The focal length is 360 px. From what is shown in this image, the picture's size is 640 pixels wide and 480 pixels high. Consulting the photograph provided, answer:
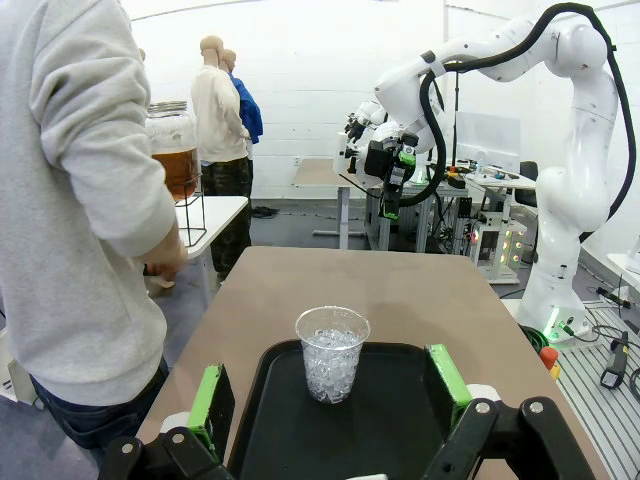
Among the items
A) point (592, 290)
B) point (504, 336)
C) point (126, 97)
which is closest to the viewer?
point (126, 97)

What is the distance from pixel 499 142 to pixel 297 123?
91.39 inches

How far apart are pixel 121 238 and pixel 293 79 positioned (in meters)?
3.754

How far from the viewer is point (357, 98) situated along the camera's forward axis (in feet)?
12.115

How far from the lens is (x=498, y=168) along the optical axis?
2225 millimetres

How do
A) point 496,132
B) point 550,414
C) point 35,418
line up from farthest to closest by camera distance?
point 496,132 → point 35,418 → point 550,414

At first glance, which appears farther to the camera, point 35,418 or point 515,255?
point 515,255

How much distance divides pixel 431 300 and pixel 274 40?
3710mm

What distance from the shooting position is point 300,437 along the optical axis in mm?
390

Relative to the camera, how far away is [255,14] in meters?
3.371

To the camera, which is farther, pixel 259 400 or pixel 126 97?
pixel 259 400

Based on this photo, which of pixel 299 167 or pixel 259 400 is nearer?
pixel 259 400

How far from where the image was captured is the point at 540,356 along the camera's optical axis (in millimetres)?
562

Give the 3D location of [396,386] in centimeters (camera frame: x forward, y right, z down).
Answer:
(47.4, 10.5, 19.6)

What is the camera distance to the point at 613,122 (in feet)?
1.773

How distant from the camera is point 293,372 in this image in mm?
499

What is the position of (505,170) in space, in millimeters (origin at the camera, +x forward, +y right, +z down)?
(2152, 1218, -500)

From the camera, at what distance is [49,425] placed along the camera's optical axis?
3.744 ft

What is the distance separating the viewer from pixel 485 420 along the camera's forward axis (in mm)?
82

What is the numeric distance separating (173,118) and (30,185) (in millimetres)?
565

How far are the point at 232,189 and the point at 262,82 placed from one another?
2.084 m

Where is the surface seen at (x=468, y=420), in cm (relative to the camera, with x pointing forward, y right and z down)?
(8.3, 3.9, 4.7)

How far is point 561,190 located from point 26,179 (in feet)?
2.949
